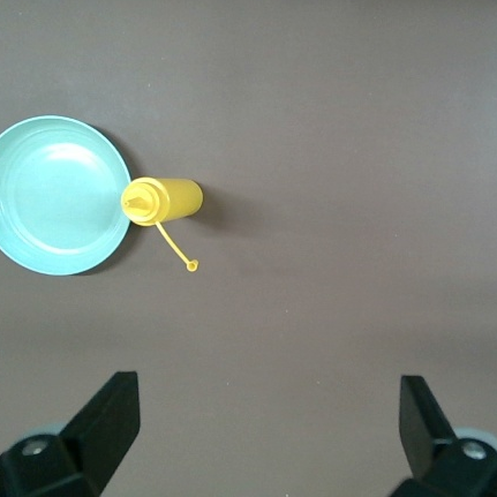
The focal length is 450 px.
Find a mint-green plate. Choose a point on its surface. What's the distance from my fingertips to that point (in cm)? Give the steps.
Where the fingertips would meet: at (273, 384), depth ≈ 16.4 cm
Mint-green plate: at (52, 177), depth ≈ 56.7 cm
Forward = object depth - fingertip depth = 56.7 - 16.4 = 40.3 cm
Right of the fingertips ≈ -31.0 cm
Down from the fingertips ≈ -11.8 cm
Distance = √(forward² + right² + down²) = √(40.3² + (-31.0)² + (-11.8)²) = 52.2 cm
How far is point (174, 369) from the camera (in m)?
0.597
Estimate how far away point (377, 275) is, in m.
0.576
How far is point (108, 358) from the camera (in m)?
0.597
